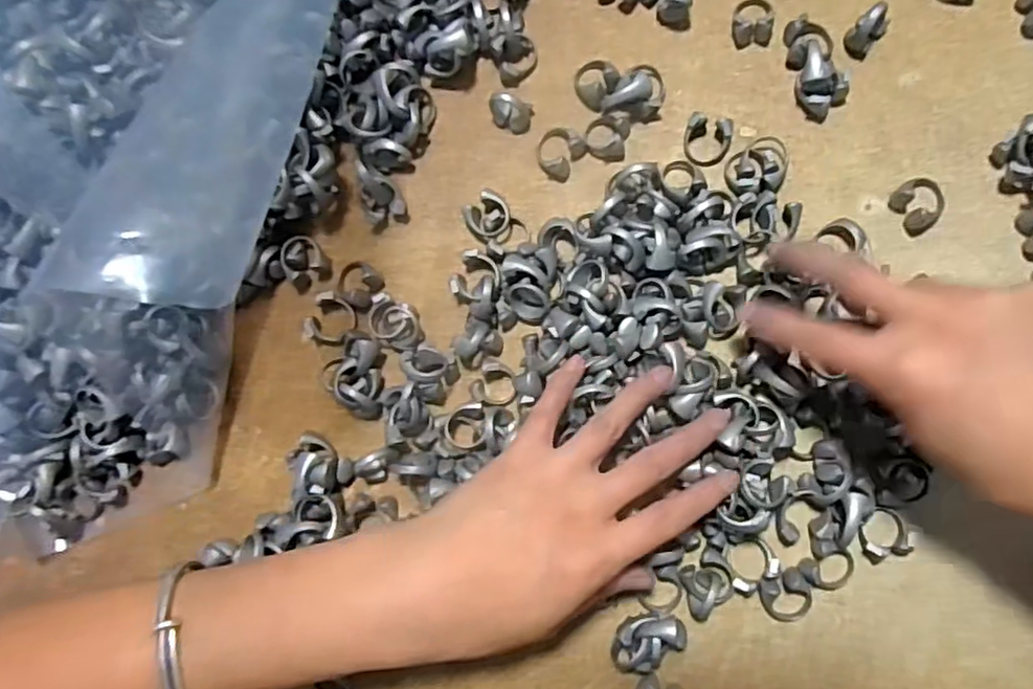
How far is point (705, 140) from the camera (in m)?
0.331
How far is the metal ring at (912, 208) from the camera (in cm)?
32.3
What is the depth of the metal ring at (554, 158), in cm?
34.4
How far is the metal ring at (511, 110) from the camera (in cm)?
34.3
